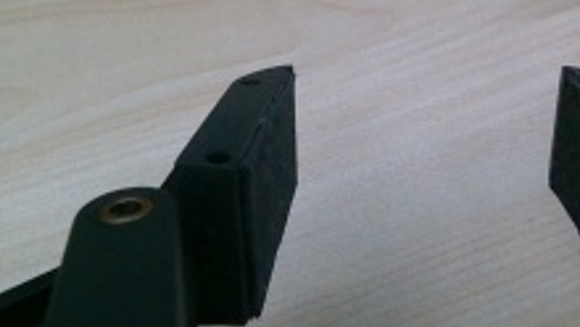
In this picture, how far from the camera is the point at (59,133)? Approximately 165 millimeters
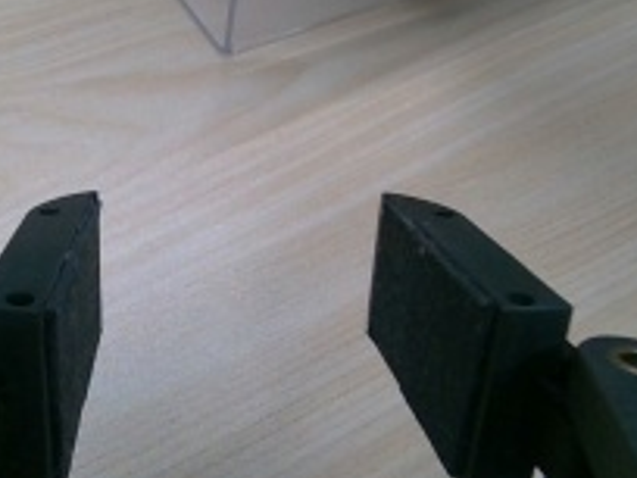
In this picture, how far from the camera is the point at (629,170)? Approximately 218 millimeters
